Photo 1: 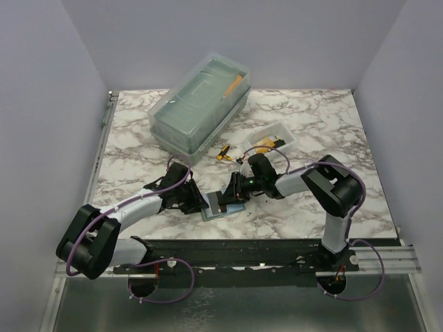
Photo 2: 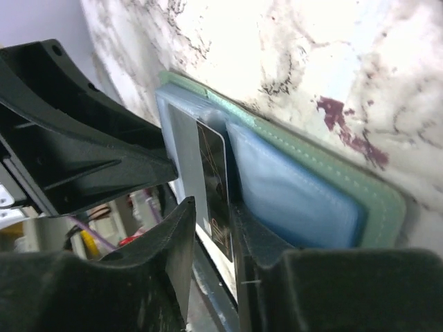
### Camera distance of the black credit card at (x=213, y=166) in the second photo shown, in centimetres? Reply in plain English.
13.2 cm, roughly.

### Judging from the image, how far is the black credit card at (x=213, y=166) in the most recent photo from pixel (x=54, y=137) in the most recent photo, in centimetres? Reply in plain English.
Best guess: 9.9 cm.

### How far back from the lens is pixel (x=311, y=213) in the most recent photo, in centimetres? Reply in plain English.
8.9 cm or so.

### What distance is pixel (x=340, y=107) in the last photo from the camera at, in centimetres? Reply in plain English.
I'd estimate 7.3 cm.

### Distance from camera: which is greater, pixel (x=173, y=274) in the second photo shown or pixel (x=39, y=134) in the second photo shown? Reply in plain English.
The more distant is pixel (x=39, y=134) in the second photo shown.

